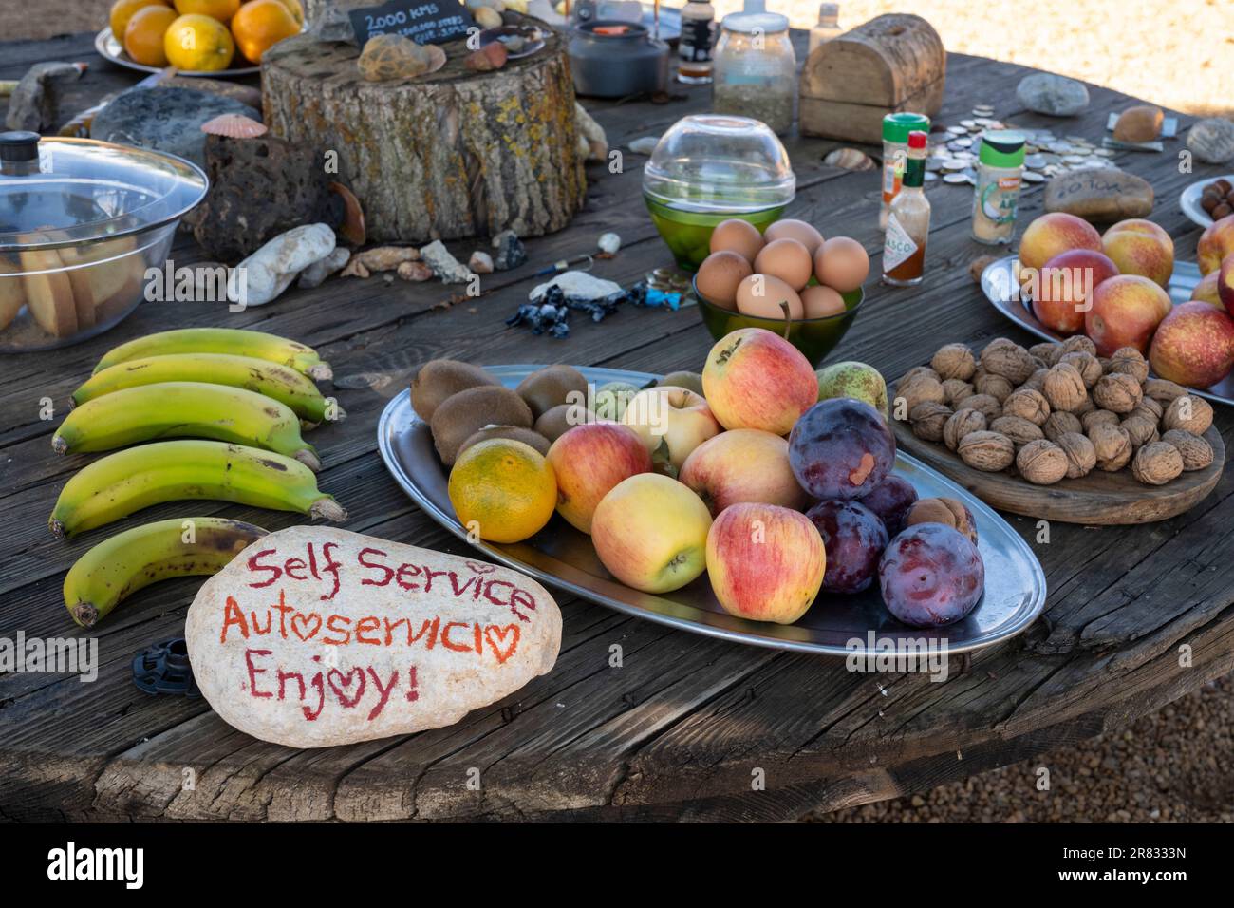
the log @ (437,138) depth - 1.65 m
the bunch of green bananas @ (208,463) depth - 1.21 m
the pile of walnuts @ (1056,411) depth - 1.24 m
